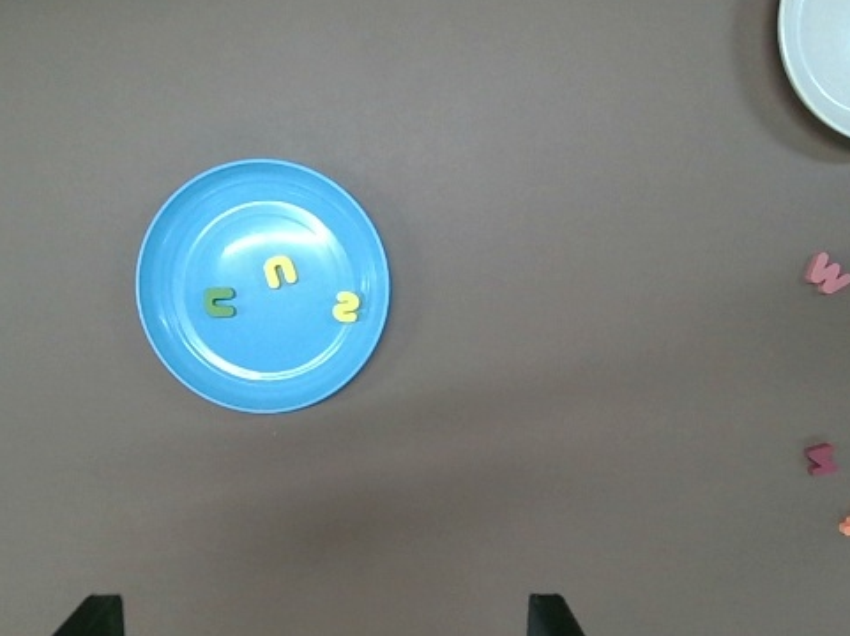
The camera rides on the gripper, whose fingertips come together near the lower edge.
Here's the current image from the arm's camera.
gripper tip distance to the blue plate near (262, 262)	0.412 meters
